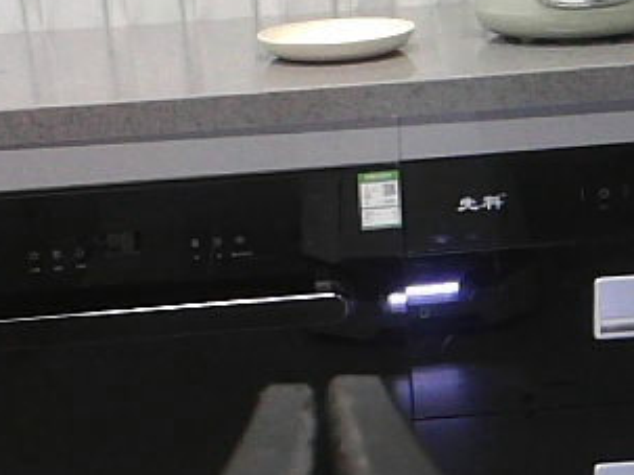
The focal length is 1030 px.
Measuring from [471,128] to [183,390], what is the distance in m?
0.44

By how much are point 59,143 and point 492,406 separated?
575 millimetres

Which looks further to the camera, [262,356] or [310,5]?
[310,5]

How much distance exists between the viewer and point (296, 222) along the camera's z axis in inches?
44.55

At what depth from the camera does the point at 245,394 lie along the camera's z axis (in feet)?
3.90

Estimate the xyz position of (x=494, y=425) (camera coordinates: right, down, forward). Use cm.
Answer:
(20.8, 22.0, 122.3)

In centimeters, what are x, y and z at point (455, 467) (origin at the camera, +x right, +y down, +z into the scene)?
(16.3, 27.2, 123.9)

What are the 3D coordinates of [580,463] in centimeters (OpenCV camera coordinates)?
(31.3, 26.8, 124.5)

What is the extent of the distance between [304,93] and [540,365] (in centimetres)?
42.2

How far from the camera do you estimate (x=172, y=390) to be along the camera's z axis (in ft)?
3.88

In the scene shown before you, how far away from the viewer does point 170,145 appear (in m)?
1.09

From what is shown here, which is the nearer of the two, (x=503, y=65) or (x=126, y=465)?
(x=503, y=65)

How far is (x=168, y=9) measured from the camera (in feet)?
5.48

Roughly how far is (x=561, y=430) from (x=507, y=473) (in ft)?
0.28

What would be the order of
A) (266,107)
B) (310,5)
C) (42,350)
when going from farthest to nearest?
(310,5) > (42,350) > (266,107)

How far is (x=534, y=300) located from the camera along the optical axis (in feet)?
3.85

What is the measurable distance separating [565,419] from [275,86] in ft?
1.70

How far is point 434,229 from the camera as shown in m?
1.14

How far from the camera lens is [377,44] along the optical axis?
1187 millimetres

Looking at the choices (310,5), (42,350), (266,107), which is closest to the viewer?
(266,107)

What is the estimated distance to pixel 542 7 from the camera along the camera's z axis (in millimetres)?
1178

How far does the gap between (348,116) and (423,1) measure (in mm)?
662
